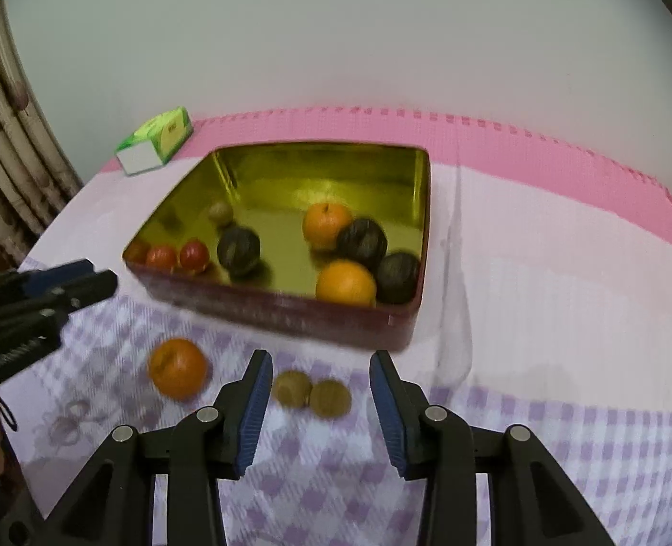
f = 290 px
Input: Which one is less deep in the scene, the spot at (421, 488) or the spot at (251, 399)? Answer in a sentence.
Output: The spot at (251, 399) is nearer.
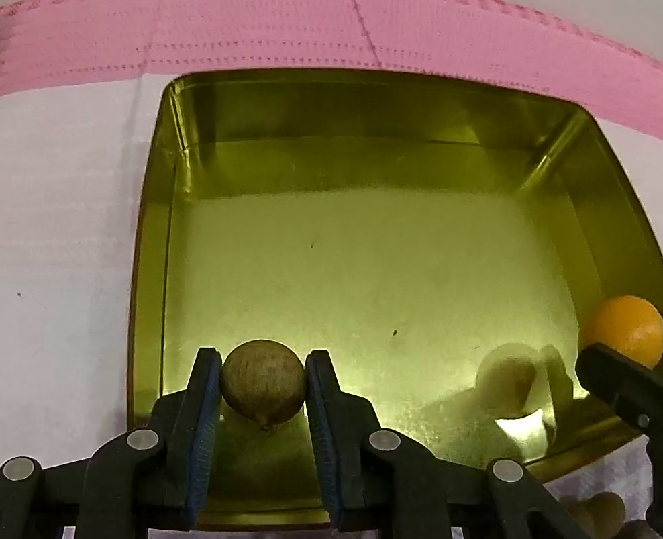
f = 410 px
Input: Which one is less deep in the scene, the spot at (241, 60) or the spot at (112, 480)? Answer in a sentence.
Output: The spot at (112, 480) is nearer.
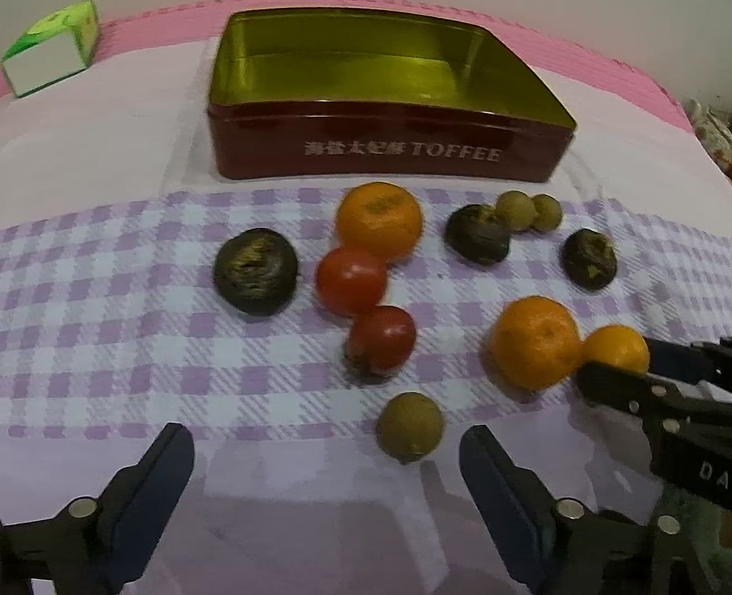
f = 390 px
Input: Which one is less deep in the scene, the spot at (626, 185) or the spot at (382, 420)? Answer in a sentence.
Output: The spot at (382, 420) is nearer.
